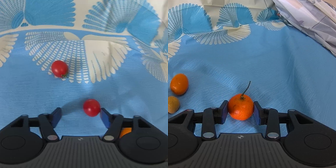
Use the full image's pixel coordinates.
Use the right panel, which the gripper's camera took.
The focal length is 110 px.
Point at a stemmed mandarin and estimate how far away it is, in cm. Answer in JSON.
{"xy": [241, 107], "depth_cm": 12.0}
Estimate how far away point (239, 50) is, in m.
0.306
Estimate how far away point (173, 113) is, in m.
0.145
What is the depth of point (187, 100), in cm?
16.5
